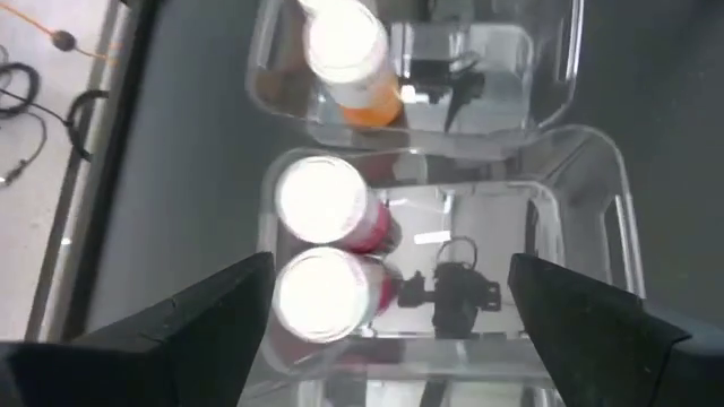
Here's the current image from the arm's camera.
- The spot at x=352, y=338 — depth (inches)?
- About 14.5 inches from the camera.
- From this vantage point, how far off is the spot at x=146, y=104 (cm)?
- Maybe 49.2 centimetres.
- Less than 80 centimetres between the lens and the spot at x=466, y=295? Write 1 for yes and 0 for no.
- 1
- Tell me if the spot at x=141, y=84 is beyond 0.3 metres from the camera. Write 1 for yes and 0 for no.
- 1
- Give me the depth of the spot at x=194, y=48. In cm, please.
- It's 49.4 centimetres away.
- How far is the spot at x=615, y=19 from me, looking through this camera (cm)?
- Estimated at 37.0 centimetres.
